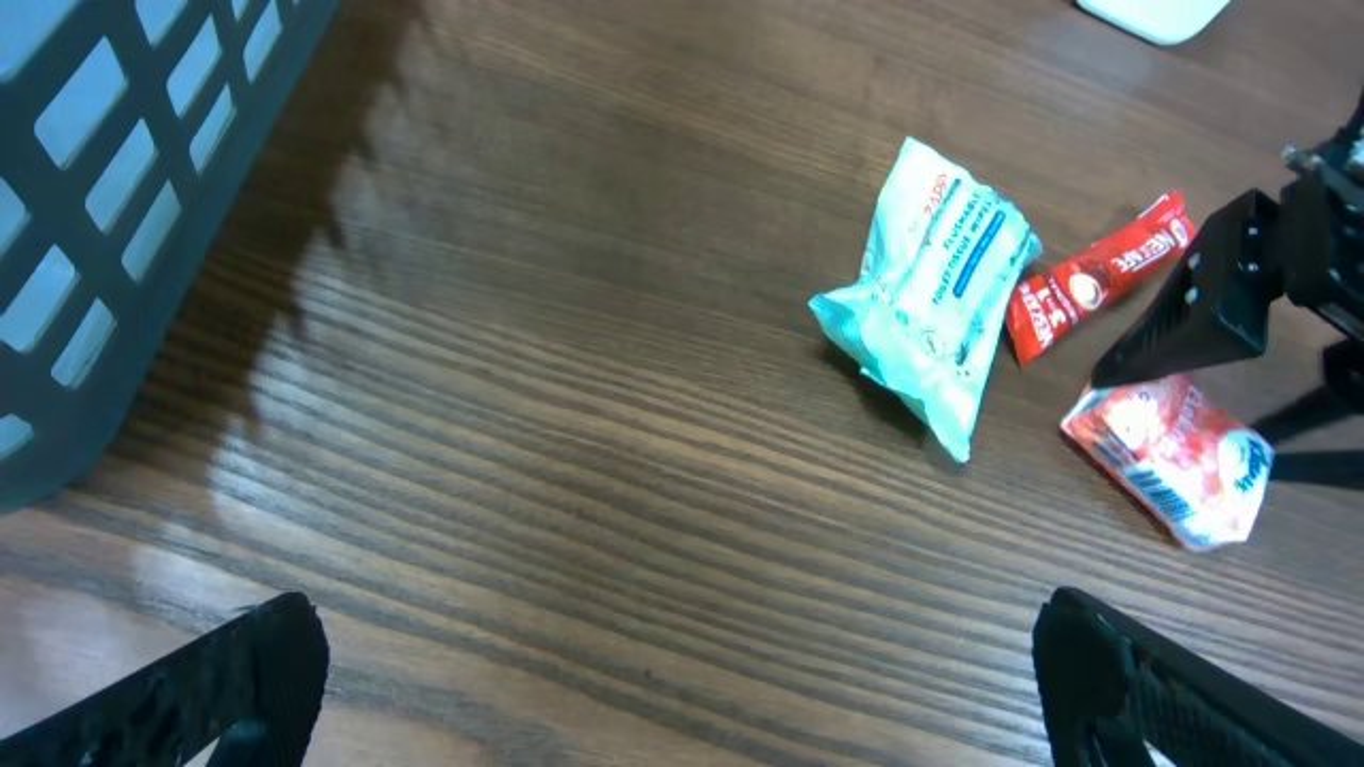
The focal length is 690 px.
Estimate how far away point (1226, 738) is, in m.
0.063
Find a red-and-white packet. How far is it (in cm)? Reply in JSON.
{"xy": [1173, 450], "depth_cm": 26.9}
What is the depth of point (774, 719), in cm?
21.9
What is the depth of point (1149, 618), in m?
0.269
